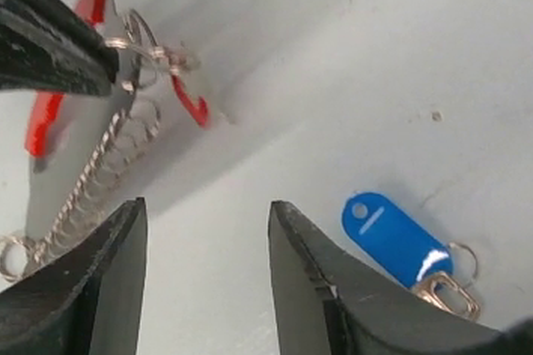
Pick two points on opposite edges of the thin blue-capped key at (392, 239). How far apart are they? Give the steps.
Physical size ≈ 4.2 cm
Edge pixels: (346, 202), (433, 272)
Apparent size = √((433 - 346)² + (272 - 202)²) = 112 px
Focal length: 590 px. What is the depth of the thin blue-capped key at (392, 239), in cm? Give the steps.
Depth = focal length · physical size / apparent size = 590 · 4.2 / 112 = 22.1 cm
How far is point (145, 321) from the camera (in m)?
0.264
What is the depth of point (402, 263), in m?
0.229
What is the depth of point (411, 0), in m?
0.265
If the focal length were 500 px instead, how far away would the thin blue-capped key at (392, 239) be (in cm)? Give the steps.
Depth = focal length · physical size / apparent size = 500 · 4.2 / 112 = 18.8 cm
